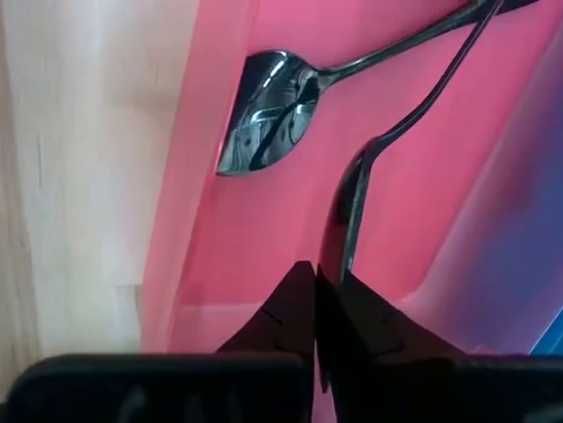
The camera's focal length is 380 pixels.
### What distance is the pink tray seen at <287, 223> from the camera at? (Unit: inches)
7.2 inches

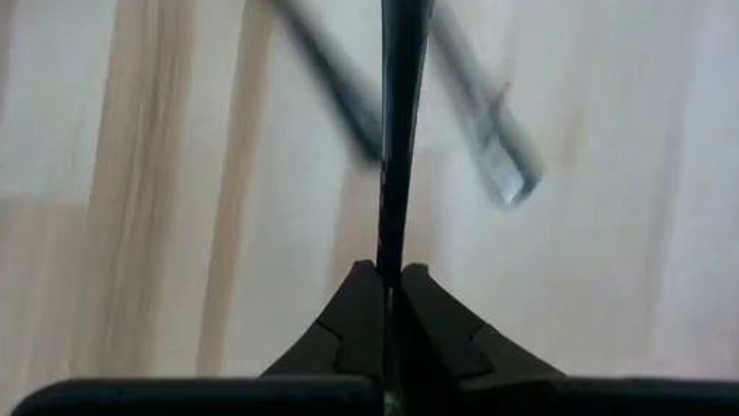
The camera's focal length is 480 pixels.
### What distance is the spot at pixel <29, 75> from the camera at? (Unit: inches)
6.3 inches

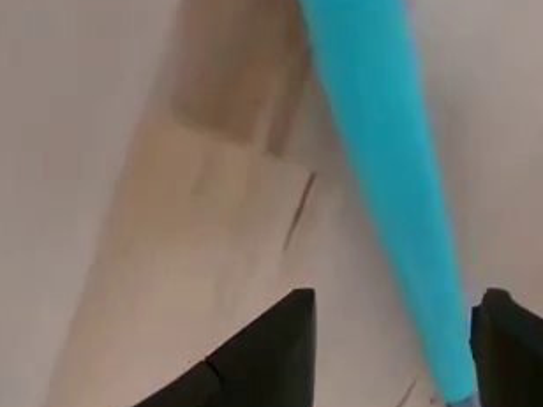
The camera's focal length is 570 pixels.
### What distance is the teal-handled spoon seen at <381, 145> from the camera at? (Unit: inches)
4.8 inches

